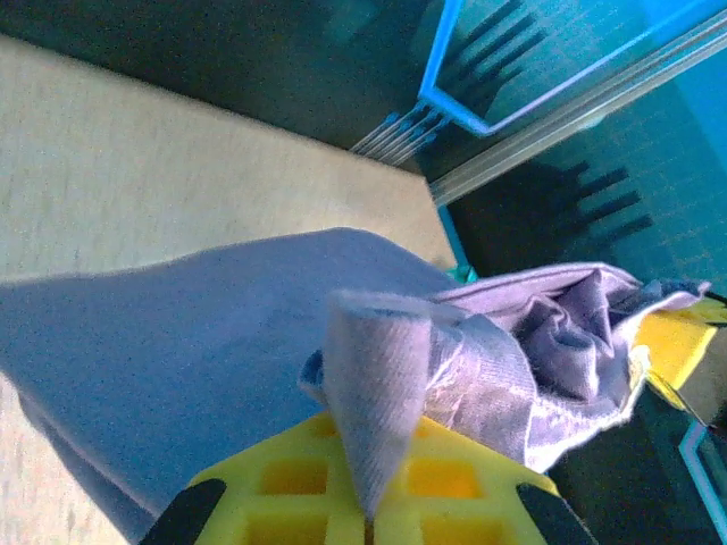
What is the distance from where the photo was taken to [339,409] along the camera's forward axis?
0.067 meters

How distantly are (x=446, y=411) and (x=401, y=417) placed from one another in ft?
0.108

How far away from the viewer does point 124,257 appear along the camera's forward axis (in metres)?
0.339

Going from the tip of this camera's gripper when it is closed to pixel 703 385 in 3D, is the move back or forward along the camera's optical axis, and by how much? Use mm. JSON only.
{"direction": "forward", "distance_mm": 119}

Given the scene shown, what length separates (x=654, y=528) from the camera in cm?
66.6

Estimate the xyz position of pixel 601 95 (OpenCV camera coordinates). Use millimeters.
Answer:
(379, -280, 696)

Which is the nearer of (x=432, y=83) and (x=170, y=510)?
(x=170, y=510)

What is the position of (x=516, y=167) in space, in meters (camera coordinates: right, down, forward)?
(0.281, -0.192, 0.810)

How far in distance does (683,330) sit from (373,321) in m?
0.213

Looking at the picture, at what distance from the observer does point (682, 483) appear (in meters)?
0.646

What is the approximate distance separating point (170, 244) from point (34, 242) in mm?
98

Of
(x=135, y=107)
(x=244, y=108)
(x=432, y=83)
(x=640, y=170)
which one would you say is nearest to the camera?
(x=135, y=107)

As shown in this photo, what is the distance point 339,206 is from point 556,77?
14.84 inches

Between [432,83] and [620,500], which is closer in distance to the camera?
[432,83]

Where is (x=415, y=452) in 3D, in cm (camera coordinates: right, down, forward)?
(0.8, 2.9, 7.1)

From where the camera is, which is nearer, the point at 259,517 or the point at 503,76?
the point at 259,517

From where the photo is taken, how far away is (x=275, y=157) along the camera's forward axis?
52.6 centimetres

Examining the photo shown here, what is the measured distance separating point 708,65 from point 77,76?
2.624 feet

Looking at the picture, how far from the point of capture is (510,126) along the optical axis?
743 mm

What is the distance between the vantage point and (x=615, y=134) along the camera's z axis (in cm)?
71.0

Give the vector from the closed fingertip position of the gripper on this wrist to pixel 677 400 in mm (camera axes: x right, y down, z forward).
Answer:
(160, 32, 132)

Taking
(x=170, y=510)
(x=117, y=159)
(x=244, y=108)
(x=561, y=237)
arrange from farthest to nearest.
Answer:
(x=561, y=237) → (x=244, y=108) → (x=117, y=159) → (x=170, y=510)

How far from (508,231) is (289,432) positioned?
79.7 cm

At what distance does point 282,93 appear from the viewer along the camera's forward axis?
0.498m

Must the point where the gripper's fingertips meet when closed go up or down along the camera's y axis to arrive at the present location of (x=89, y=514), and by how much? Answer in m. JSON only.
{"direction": "down", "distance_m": 0.110}

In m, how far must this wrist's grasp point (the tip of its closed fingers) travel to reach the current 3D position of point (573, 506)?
0.819

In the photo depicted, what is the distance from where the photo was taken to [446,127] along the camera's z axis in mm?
685
